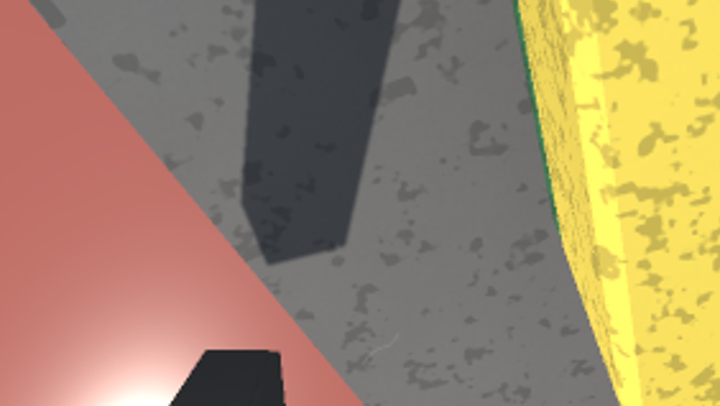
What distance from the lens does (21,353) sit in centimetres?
13.1

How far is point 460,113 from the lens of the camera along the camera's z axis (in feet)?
0.347

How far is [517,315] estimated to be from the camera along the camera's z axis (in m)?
0.129

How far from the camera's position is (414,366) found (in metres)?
0.135

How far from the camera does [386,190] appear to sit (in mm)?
113

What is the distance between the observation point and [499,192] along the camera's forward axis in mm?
114

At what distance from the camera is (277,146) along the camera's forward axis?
4.27 inches
